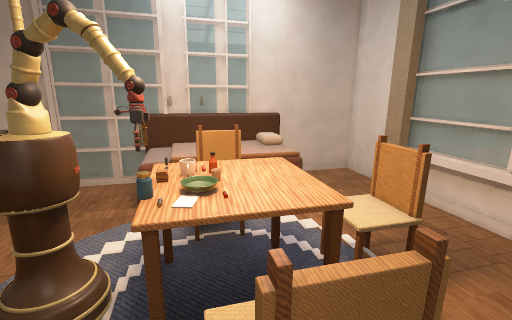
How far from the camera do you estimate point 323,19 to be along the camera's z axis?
13.165ft

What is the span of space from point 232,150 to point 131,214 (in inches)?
49.46

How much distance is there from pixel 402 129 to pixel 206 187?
285.6cm

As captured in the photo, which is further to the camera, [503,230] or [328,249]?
[503,230]

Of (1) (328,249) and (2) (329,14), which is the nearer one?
(1) (328,249)

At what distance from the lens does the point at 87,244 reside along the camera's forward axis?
87.78 inches

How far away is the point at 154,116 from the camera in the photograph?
363.6cm

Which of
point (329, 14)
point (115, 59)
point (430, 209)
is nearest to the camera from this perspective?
point (115, 59)

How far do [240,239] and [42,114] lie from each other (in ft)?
5.344

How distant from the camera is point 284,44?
3.948 m

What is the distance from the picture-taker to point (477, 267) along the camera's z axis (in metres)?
1.983

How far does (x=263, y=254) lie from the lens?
2.112 m

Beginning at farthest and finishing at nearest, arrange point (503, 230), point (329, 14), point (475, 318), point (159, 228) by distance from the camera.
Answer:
point (329, 14) > point (503, 230) > point (475, 318) > point (159, 228)

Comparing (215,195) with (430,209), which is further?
(430,209)

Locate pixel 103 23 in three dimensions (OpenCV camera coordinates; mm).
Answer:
(-1861, -1665, 3319)

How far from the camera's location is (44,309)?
1.300 m

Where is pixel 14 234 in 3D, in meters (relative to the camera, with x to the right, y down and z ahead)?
(-1.149, 0.355, 1.295)

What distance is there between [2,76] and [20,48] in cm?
286.4

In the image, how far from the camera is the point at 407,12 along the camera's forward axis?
10.121 feet

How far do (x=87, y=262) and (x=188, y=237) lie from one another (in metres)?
0.838

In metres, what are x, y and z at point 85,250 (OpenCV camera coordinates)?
(-1.344, 0.713, 2.144)

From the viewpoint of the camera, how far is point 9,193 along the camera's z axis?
46.18 inches

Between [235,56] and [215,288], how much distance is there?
307.3 centimetres
